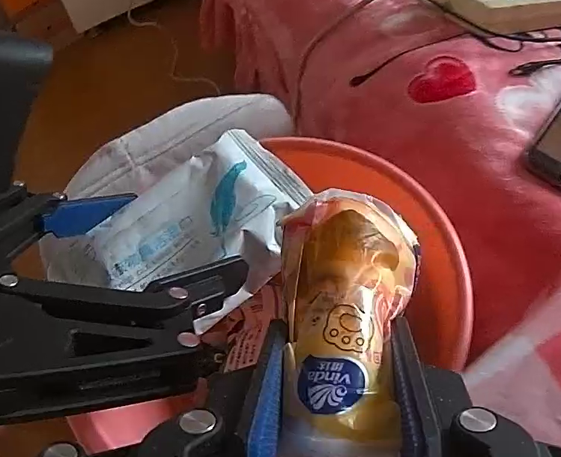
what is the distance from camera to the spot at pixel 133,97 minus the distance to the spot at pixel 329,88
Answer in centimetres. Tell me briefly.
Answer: About 82.5 cm further away.
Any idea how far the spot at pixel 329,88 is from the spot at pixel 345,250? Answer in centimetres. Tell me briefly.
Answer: Around 33.0 cm, point to point.
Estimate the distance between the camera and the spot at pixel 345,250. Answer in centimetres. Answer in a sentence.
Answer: The depth is 11.8 cm.
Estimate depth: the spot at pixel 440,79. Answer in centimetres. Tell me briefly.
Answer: 32.4 cm.
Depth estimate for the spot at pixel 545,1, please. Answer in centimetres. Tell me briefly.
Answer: Roughly 33.9 cm.
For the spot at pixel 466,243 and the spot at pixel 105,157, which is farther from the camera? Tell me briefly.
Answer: Farther: the spot at pixel 105,157
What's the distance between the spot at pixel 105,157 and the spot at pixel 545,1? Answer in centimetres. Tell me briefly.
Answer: Estimated: 41.6 cm.
